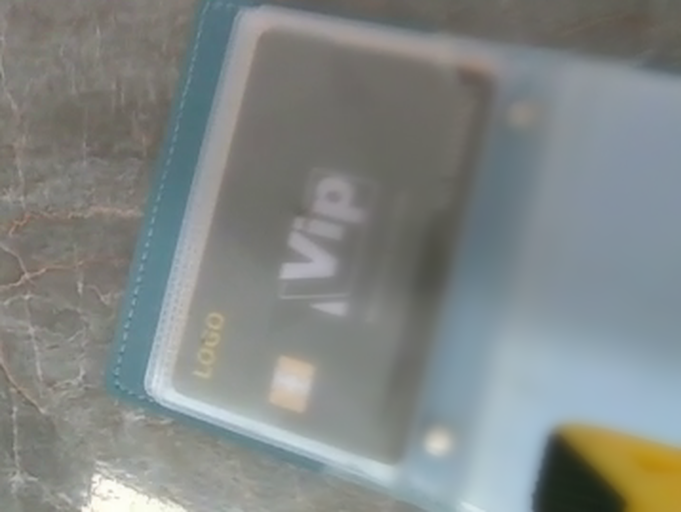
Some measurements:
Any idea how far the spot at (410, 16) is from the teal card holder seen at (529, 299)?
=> 6.9 centimeters.
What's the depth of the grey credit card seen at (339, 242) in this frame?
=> 16.6 centimeters.
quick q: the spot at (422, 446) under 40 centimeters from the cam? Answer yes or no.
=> Yes.
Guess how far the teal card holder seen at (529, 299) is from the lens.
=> 15.9 centimeters.
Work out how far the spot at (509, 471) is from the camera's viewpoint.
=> 16.2 centimeters.
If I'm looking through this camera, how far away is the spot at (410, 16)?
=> 17.2 centimeters.
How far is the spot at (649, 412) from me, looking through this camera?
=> 15.5 centimeters.
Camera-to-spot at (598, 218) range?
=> 15.5 centimeters.
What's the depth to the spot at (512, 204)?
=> 16.0 centimeters.
